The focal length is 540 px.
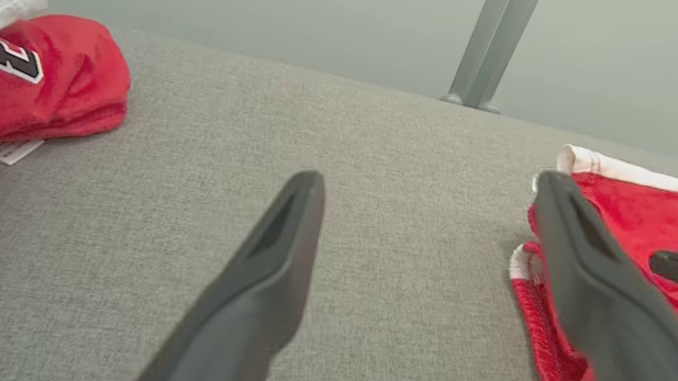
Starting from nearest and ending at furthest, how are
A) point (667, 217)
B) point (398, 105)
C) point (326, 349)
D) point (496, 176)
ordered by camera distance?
point (326, 349), point (667, 217), point (496, 176), point (398, 105)

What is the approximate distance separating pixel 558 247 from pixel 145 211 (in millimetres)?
248

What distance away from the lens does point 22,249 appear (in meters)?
0.262

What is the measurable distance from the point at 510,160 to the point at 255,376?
38.9cm

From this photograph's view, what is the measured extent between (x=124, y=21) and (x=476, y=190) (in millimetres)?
572

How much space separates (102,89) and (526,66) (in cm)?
64.3

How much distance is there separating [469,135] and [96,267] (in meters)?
0.305

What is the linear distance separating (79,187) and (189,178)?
0.055m

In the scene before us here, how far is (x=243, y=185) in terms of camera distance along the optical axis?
12.82 inches

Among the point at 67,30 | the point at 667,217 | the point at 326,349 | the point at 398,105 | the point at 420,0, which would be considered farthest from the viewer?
the point at 420,0

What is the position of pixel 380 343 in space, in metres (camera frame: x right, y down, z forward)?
(0.021, 0.073, 0.263)

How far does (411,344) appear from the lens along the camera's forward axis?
266 mm

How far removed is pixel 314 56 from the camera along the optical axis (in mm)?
770

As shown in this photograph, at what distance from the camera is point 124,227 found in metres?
0.283

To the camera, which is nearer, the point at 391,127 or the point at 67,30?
the point at 67,30

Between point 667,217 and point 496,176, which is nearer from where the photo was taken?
point 667,217

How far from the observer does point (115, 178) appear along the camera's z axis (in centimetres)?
30.8

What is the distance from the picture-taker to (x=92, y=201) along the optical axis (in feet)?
0.956

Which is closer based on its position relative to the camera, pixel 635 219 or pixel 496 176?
pixel 635 219

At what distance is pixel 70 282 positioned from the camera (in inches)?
9.98

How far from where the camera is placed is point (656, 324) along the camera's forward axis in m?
0.067

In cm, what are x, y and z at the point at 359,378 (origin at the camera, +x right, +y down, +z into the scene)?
(1.0, 8.5, 24.8)

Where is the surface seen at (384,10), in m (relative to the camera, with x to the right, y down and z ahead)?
(0.064, -0.251, 0.727)
